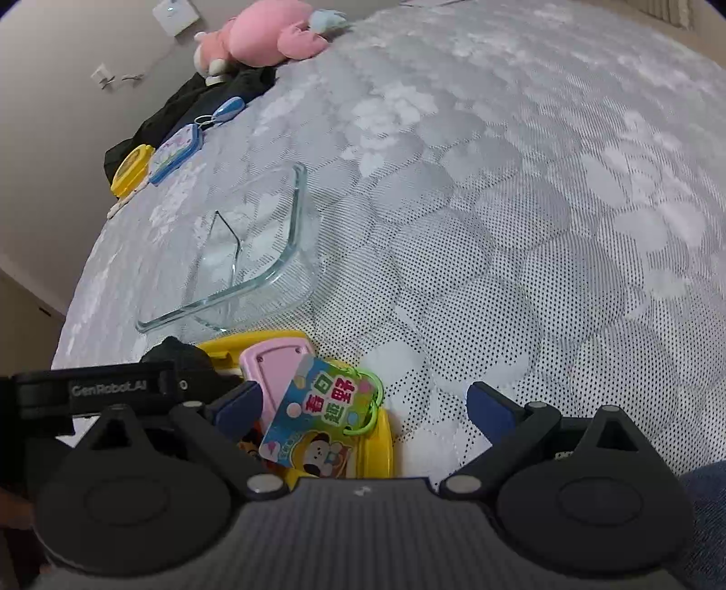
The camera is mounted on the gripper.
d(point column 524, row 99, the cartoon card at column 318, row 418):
0.372 metres
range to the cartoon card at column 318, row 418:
0.176 metres
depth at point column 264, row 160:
0.437 metres
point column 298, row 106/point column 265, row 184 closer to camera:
point column 265, row 184
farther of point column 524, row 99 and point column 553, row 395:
point column 524, row 99
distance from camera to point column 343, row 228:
0.290 metres
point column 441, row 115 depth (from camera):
0.327 metres
